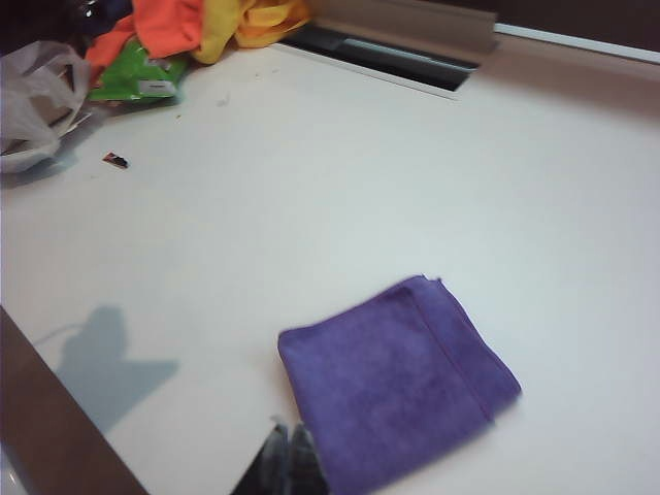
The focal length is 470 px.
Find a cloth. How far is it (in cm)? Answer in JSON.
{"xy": [398, 376], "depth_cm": 39.1}
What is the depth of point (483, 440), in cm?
35.9
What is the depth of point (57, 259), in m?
0.59
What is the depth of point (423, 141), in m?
0.58
